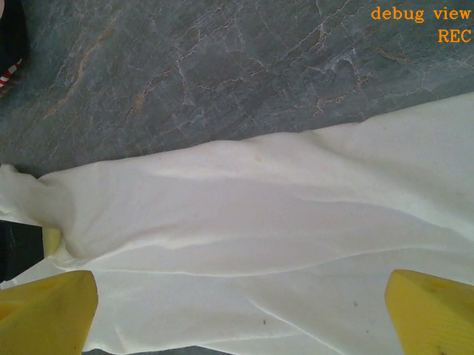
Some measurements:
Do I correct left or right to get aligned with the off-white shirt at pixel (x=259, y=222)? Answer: Right
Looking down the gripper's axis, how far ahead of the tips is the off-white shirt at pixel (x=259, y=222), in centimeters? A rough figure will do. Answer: 14 centimeters
